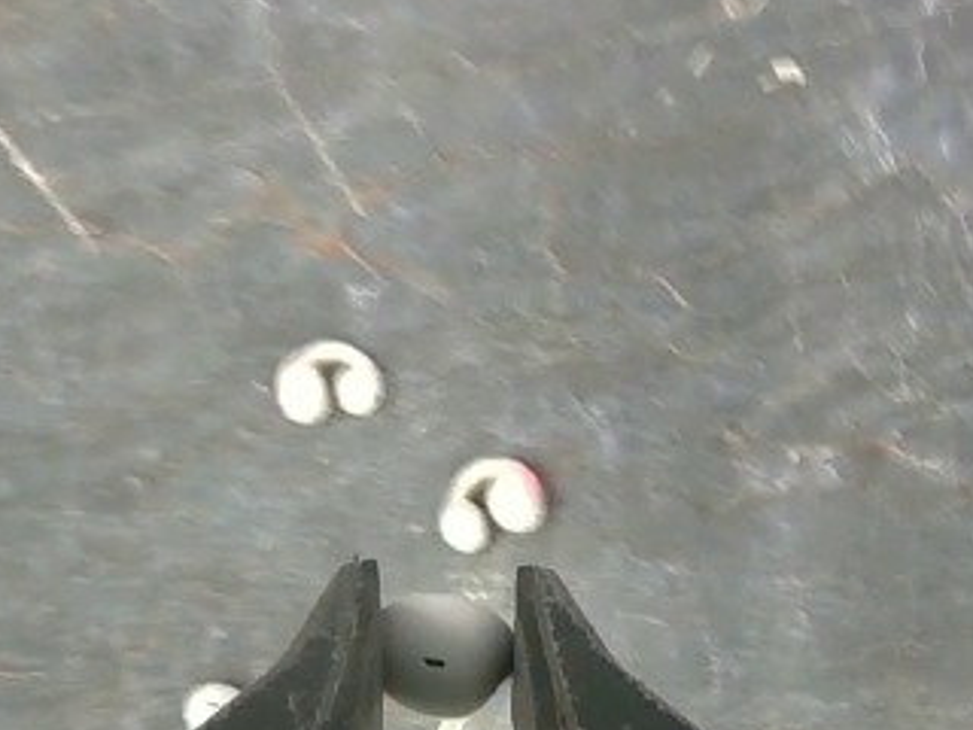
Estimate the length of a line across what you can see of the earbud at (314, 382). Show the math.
Actual size: about 3.0 cm
Edge pixels: (274, 389), (382, 371)
Size in pixels = sqrt((382 - 274)^2 + (389 - 371)^2) = 109 px
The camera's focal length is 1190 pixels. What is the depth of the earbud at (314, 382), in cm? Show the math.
Depth = focal length * actual size / size in pixels = 1190 * 3.0 / 109 = 32.8 cm
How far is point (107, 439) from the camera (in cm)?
35.4
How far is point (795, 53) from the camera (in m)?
0.313
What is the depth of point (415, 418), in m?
0.327
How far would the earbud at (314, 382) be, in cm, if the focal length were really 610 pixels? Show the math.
Depth = focal length * actual size / size in pixels = 610 * 3.0 / 109 = 16.8 cm
